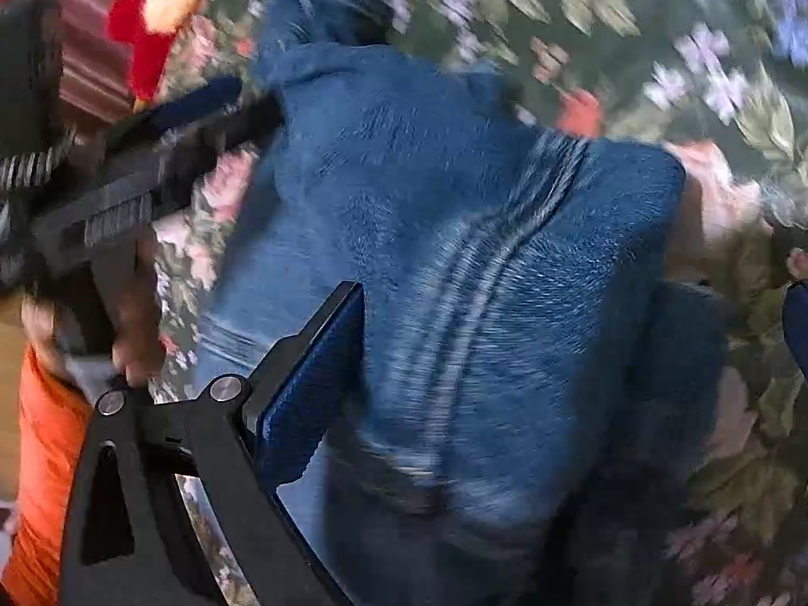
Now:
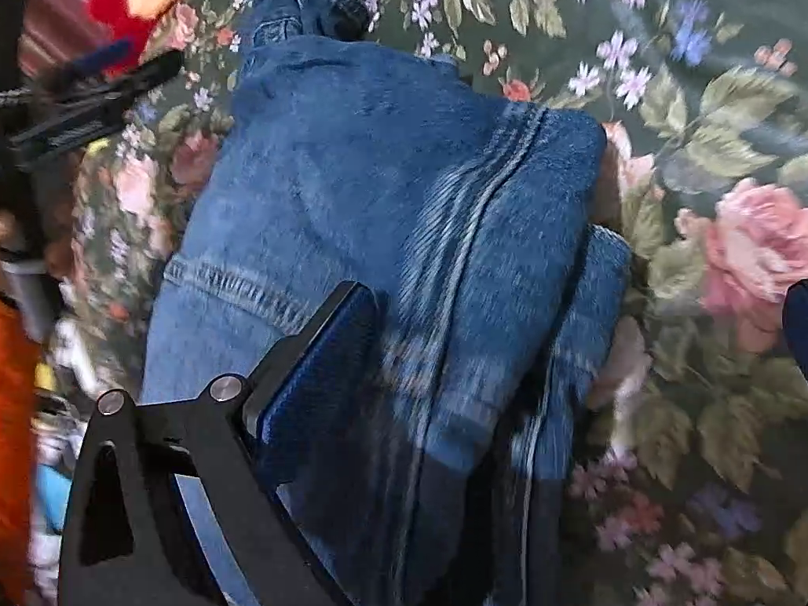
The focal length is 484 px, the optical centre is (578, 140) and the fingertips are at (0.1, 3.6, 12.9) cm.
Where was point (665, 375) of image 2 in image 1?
[772, 432]
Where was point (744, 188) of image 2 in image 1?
out of view
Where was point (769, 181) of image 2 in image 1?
out of view
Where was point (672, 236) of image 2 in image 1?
[782, 279]
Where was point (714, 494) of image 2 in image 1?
out of view
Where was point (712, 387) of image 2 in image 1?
out of view
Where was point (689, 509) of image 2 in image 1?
[791, 563]
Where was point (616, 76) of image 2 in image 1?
[705, 81]
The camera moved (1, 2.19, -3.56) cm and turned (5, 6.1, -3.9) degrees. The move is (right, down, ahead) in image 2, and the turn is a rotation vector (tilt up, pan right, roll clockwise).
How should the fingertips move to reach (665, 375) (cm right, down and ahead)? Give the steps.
Same point in image 1: (772, 432)
Lens distortion: too large to triangulate
Depth by eye ≈ 15.3 cm
Right of the camera ≈ 3.0 cm
Down from the camera ≈ 8.2 cm
From the fingertips = (right, down, depth) - fingertips = (3.0, 8.2, 15.3) - (0.1, 3.6, 12.9) = (2.9, 4.6, 2.4) cm
If I closed now, would that point be between the fingertips? no
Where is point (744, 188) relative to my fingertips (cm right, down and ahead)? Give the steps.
Same point in image 1: out of view, so can't triangulate
Depth by eye ≈ 16.0 cm
Right of the camera ≈ 5.7 cm
Down from the camera ≈ 1.7 cm
From the fingertips = (right, down, depth) - fingertips = (5.7, 1.7, 16.0) - (0.1, 3.6, 12.9) = (5.6, -1.9, 3.1) cm
If I closed now, would that point be between the fingertips? no
